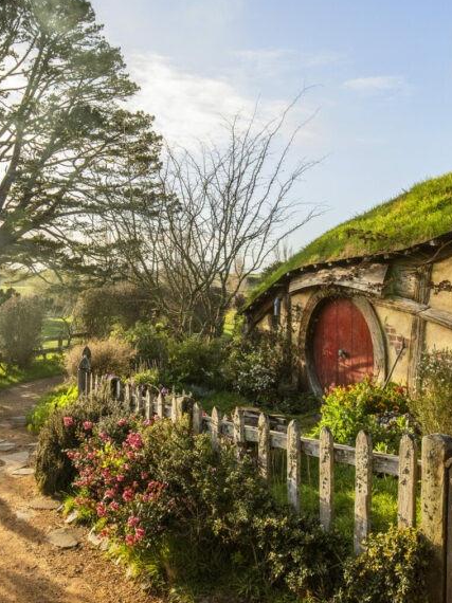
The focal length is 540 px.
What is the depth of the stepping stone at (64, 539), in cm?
558.4
